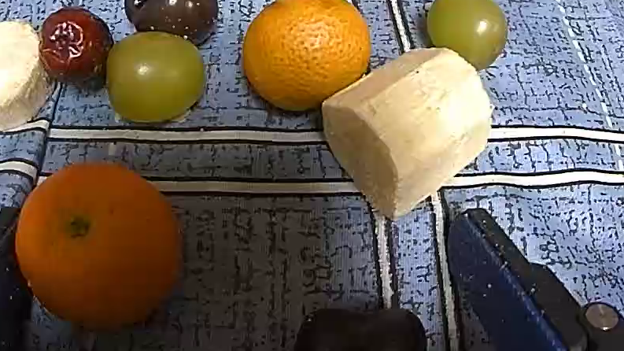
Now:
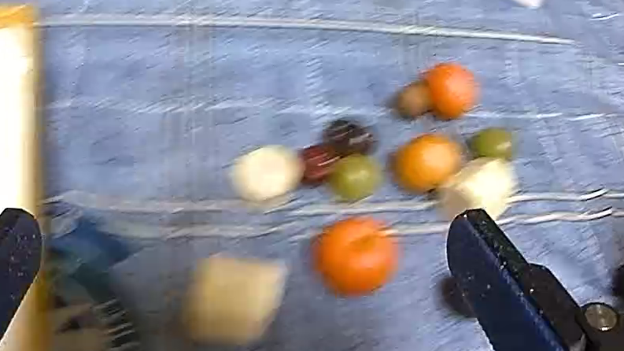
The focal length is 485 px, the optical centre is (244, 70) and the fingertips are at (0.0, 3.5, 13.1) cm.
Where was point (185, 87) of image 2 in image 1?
out of view
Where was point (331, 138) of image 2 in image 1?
[131, 2]
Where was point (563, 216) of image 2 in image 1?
[590, 175]
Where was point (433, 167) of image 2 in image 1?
[314, 61]
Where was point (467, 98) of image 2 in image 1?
out of view
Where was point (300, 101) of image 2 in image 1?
out of view
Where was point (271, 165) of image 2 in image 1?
[2, 52]
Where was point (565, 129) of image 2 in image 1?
[599, 11]
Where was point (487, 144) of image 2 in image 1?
[453, 25]
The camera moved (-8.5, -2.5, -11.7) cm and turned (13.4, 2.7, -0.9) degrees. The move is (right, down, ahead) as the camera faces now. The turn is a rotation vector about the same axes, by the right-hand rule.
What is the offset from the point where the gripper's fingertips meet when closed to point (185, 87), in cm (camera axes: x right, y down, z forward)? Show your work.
Same point in image 1: out of view, so can't triangulate
Depth ≈ 29.6 cm
Right of the camera = (x - centre x) * depth / focal length = (185 - 244) * 29.6 / 485 = -3.6 cm
Down from the camera = (y - centre y) * depth / focal length = (87 - 70) * 29.6 / 485 = 1.0 cm
From the fingertips = (right, down, depth) - fingertips = (-3.6, 1.0, 29.6) - (0.0, 3.5, 13.1) = (-3.6, -2.5, 16.5) cm
Between the fingers? no
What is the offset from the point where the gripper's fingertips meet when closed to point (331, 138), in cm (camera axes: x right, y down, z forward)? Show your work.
Same point in image 1: (131, 2)
Lens distortion: small
Without the rotation = (131, 2) rotated by (-13.4, -2.7, 0.9) degrees = (107, 114)
Disparity in x = 107 - 331 = -224 px
Pixels from centre = 107 - 244 = -137 px
Depth = (focal length * move right - pixels from centre * move ahead) / disparity = (485 * (-8.5) - (-137) * (-11.7)) / (-224) = (-4122.5 - 1602.9) / (-224) = -5725.4 / (-224) = 25.6 cm
Right of the camera = (x - centre x) * depth / focal length = (331 - 244) * 25.6 / 485 = 4.6 cm
Down from the camera = (y - centre y) * depth / focal length = (138 - 70) * 25.6 / 485 = 3.6 cm
From the fingertips = (right, down, depth) - fingertips = (4.6, 3.6, 25.6) - (0.0, 3.5, 13.1) = (4.6, 0.1, 12.5) cm
Between the fingers? no
